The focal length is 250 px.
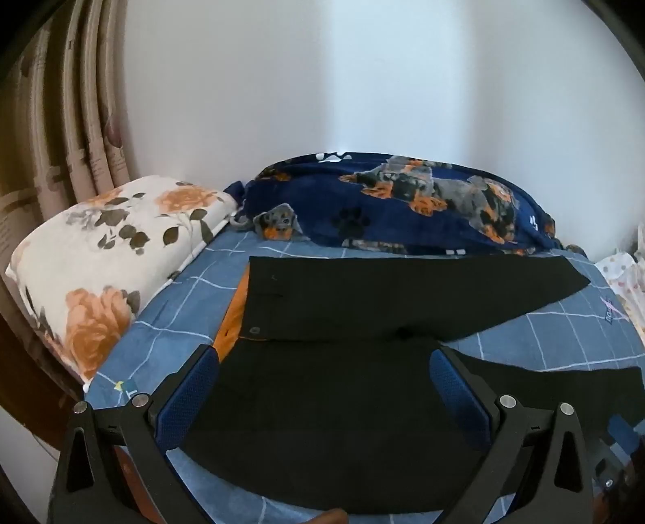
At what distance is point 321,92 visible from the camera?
510mm

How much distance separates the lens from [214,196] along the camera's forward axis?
0.600 metres

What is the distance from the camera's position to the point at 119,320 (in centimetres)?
32.4

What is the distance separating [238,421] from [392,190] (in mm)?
470

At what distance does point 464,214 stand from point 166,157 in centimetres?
86.7

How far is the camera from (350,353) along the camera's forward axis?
0.281m

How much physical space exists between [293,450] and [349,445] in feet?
0.181

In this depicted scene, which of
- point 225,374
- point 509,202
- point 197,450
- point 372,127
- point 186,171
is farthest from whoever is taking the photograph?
point 186,171

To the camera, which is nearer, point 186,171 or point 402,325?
point 402,325

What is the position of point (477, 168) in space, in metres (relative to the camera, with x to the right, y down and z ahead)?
(0.407, -0.251, 0.533)

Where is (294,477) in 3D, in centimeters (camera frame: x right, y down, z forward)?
(-2.6, 19.9, 16.6)

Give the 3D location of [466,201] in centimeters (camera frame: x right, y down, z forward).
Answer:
(29.6, -12.7, 44.2)

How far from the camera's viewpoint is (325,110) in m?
0.535

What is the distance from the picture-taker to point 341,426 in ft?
0.684

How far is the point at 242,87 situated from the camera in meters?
0.519

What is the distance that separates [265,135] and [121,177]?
21.14 inches

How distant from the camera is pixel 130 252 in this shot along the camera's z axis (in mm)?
394

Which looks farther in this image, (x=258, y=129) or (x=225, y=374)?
(x=258, y=129)

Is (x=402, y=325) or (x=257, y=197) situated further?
(x=257, y=197)

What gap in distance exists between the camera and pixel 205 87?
52.0 centimetres

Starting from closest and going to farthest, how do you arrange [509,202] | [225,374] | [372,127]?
[225,374] → [509,202] → [372,127]

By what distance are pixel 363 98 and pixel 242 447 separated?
0.682m

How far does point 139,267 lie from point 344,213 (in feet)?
1.385
